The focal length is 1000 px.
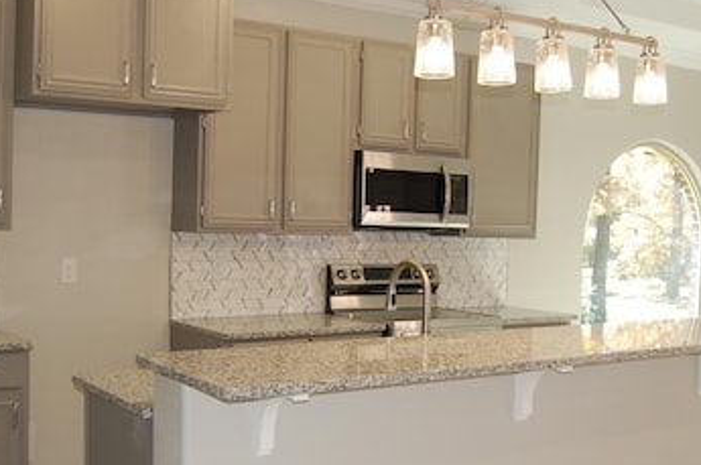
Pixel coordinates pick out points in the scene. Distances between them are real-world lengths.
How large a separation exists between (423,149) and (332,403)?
269 centimetres

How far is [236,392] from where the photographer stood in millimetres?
2328

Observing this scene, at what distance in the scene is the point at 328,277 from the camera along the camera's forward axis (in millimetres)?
5338

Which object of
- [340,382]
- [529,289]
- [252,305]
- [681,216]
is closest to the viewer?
[340,382]

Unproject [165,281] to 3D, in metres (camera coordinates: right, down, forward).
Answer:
(-0.91, 0.24, 4.93)

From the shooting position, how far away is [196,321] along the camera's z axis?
4858mm

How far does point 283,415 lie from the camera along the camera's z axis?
2.81m

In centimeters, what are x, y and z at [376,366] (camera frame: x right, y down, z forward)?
(7, 36, 265)

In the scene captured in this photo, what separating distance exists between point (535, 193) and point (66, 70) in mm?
2840

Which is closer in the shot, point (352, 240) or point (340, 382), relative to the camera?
point (340, 382)

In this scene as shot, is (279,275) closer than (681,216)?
Yes

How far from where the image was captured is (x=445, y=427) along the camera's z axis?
124 inches

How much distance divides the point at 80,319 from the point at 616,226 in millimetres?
3849

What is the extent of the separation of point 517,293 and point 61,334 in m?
2.84

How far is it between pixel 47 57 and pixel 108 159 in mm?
714

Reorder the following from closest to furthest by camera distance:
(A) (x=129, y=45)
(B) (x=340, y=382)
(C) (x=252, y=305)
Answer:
(B) (x=340, y=382), (A) (x=129, y=45), (C) (x=252, y=305)

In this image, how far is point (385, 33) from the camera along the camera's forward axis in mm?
5578

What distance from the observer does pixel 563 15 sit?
5829 millimetres

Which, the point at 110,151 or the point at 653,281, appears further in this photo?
the point at 653,281

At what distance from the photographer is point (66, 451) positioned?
4.72 metres

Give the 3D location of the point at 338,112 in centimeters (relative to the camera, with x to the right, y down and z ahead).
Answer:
(-6, -61, 508)

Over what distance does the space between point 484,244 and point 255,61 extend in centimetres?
196

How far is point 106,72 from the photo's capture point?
4295 millimetres
